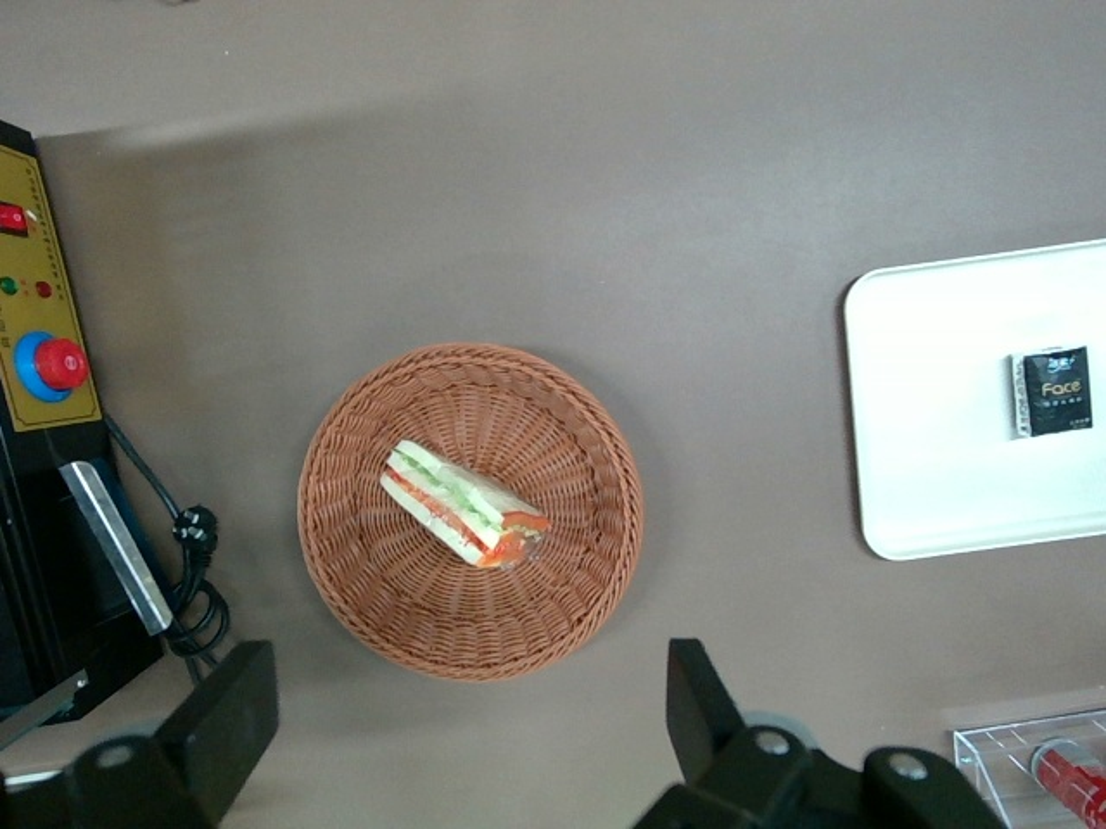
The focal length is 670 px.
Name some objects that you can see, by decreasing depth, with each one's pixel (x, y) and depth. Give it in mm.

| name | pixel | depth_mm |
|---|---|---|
| clear plastic container | [996, 759] | 643 |
| white tray | [942, 467] | 610 |
| brown wicker basket | [508, 415] | 602 |
| small black box | [1051, 386] | 573 |
| black yellow control box | [45, 379] | 538 |
| wrapped sandwich | [484, 524] | 525 |

